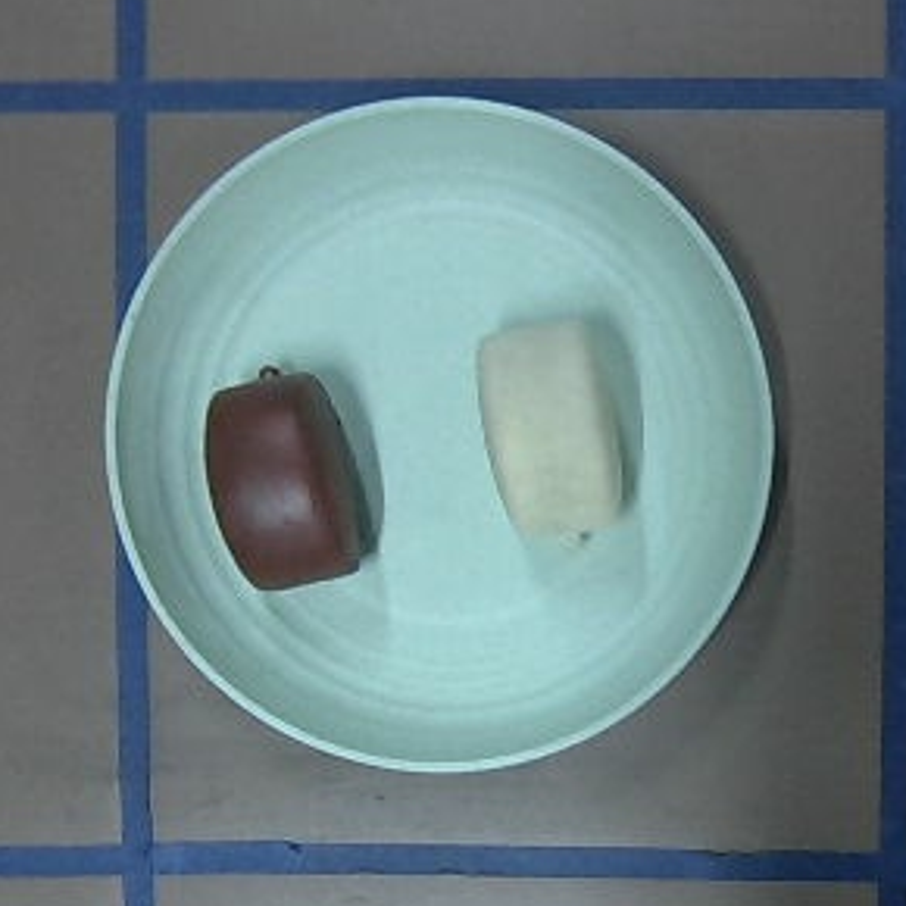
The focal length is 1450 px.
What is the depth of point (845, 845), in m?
0.457
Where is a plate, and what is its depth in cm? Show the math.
Location: (395, 229)
Edges: (440, 101), (440, 770)
Span in the image = 770 - 101 = 669 px
Actual span ≈ 19.9 cm
Depth = focal length * actual span / span in the image = 1450 * 19.9 / 669 = 43.1 cm
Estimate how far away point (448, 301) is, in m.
0.451
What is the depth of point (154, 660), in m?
0.461
